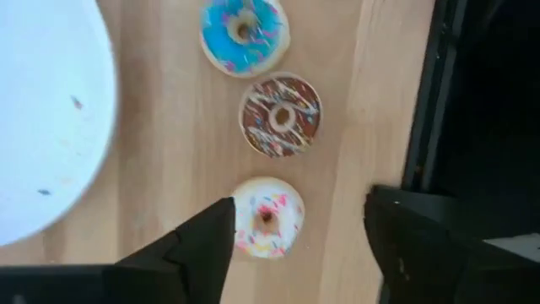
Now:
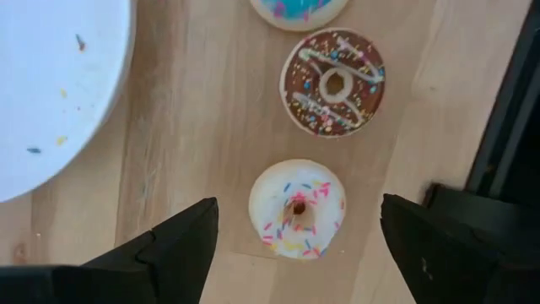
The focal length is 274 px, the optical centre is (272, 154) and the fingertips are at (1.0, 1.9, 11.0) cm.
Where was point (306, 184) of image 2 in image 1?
[267, 197]
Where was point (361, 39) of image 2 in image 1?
[296, 81]
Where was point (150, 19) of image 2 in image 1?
[132, 78]
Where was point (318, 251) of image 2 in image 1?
[283, 250]
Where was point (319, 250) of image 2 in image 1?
[283, 249]
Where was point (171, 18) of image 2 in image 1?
[148, 75]
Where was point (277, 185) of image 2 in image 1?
[245, 200]
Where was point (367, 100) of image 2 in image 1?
[307, 128]
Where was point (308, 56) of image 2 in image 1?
[257, 99]
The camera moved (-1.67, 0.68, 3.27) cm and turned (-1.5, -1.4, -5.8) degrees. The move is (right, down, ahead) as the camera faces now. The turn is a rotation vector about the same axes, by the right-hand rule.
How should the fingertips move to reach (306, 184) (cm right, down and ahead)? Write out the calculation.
Same point in image 1: (267, 197)
Lens distortion: small
Corrected for the turn = (267, 197) rotated by (1.5, 1.4, 5.8) degrees = (270, 189)
Disparity in x = 270 - 306 = -36 px
Pixels from centre = 270 - 272 = -2 px
Depth = (focal length * move right - pixels from centre * move ahead) / disparity = (274 * (-1.67) - (-2) * 3.27) / (-36) = (-457.58 - (-6.54)) / (-36) = -451.04 / (-36) = 12.5 cm
Right of the camera = (x - centre x) * depth / focal length = (306 - 272) * 12.5 / 274 = 1.6 cm
Down from the camera = (y - centre y) * depth / focal length = (184 - 154) * 12.5 / 274 = 1.4 cm
From the fingertips = (right, down, depth) - fingertips = (1.6, 1.4, 12.5) - (1.0, 1.9, 11.0) = (0.6, -0.5, 1.5) cm
Between the fingers? no
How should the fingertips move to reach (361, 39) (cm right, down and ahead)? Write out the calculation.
Same point in image 1: (296, 81)
Lens distortion: small
Corrected for the turn = (296, 81) rotated by (1.5, 1.4, 5.8) degrees = (311, 76)
Disparity in x = 311 - 361 = -50 px
Pixels from centre = 311 - 272 = 39 px
Depth = (focal length * move right - pixels from centre * move ahead) / disparity = (274 * (-1.67) - 39 * 3.27) / (-50) = (-457.58 - 127.53) / (-50) = -585.11 / (-50) = 11.7 cm
Right of the camera = (x - centre x) * depth / focal length = (361 - 272) * 11.7 / 274 = 3.8 cm
Down from the camera = (y - centre y) * depth / focal length = (39 - 154) * 11.7 / 274 = -4.9 cm
From the fingertips = (right, down, depth) - fingertips = (3.8, -4.9, 11.7) - (1.0, 1.9, 11.0) = (2.8, -6.8, 0.7) cm
Between the fingers? no
